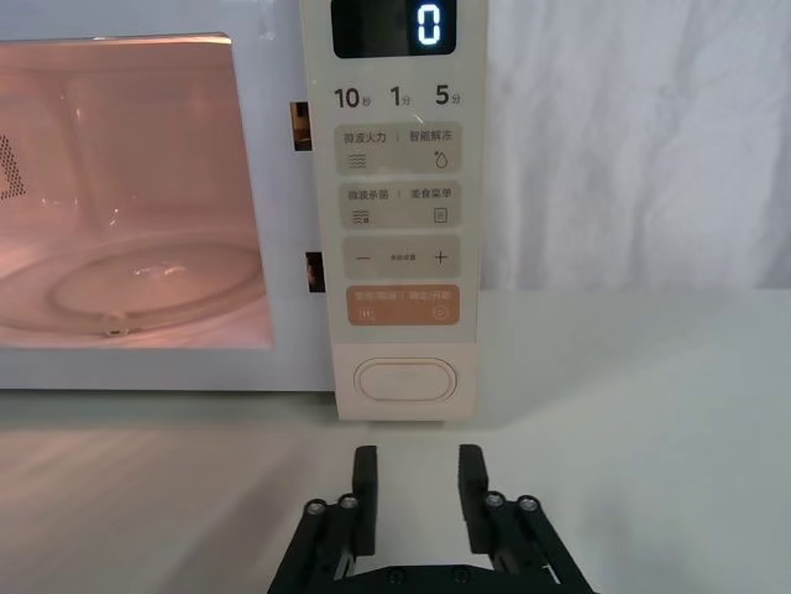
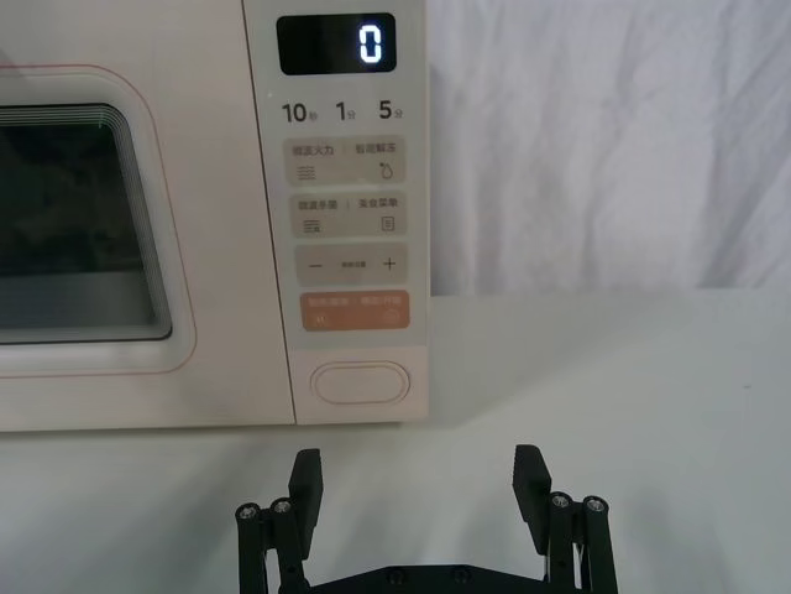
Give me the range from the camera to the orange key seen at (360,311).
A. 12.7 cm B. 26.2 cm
B.
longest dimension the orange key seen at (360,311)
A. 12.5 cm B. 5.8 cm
B.
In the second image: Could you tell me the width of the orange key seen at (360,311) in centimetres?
2.2 cm
